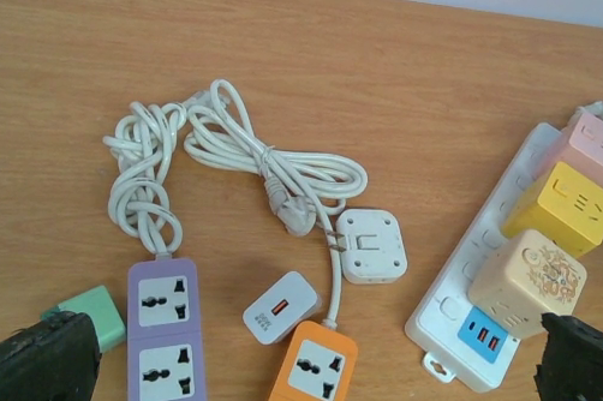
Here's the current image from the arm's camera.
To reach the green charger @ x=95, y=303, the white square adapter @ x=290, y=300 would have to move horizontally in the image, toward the left.
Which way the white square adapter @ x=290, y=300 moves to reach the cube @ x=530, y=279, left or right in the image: right.
